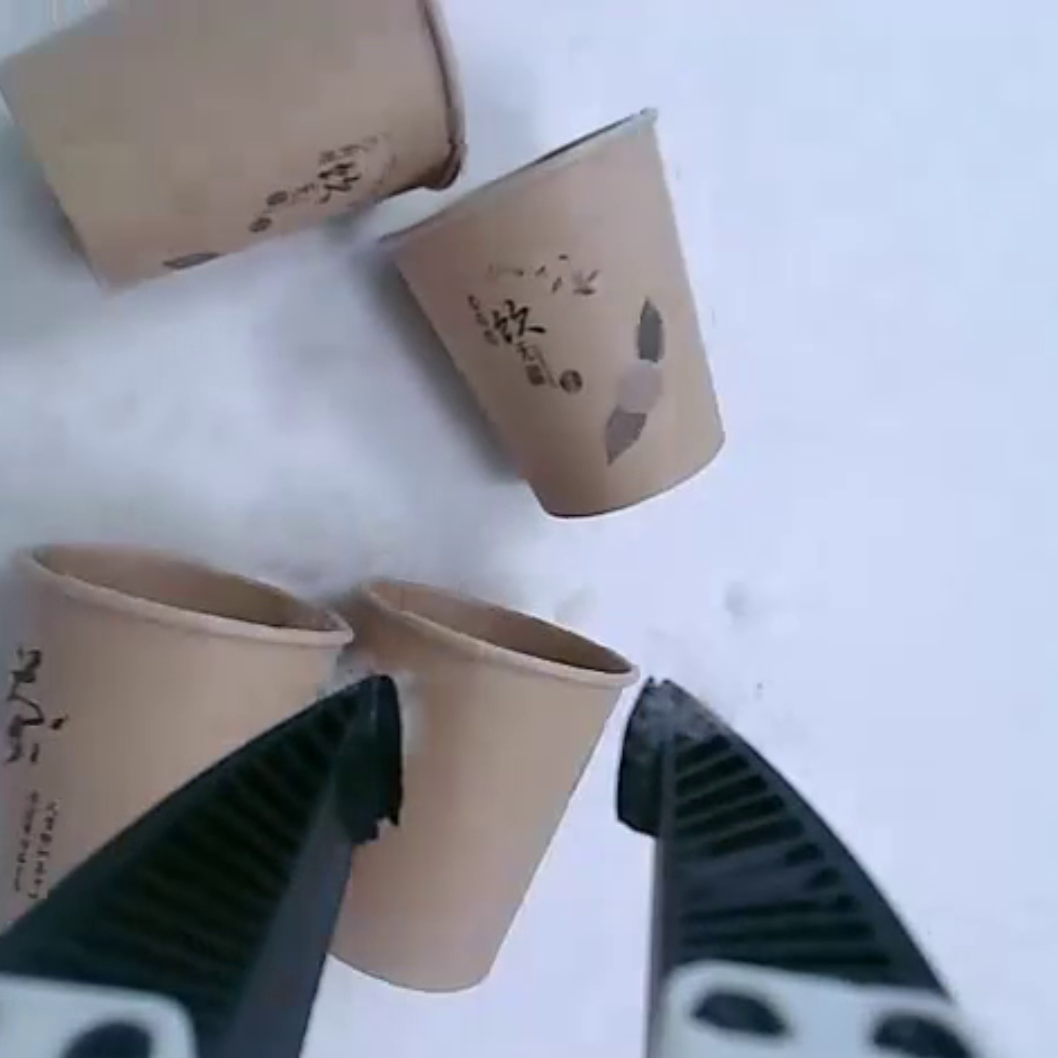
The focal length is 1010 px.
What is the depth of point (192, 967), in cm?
8.4
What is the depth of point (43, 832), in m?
0.212
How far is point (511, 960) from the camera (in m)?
0.312
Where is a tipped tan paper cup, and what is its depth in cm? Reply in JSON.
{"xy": [481, 863], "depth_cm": 23.0}
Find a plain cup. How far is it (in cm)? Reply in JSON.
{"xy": [234, 124], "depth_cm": 20.4}
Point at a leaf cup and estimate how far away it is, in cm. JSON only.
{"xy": [571, 315], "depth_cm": 22.4}
